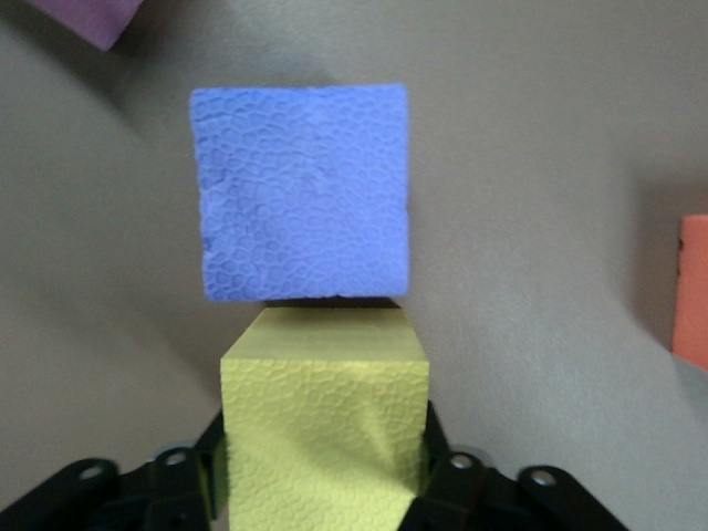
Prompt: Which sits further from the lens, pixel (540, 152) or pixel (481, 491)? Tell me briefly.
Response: Looks like pixel (540, 152).

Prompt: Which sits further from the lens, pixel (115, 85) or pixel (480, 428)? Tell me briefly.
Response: Looks like pixel (480, 428).

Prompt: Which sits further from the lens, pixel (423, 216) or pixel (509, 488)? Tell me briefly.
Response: Looks like pixel (423, 216).

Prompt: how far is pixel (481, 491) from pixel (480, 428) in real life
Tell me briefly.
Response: About 9.5 cm, straight-line.

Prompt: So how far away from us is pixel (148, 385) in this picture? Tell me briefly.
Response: I'd say 18.8 cm.

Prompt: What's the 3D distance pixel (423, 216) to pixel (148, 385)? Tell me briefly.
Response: Approximately 14.0 cm.

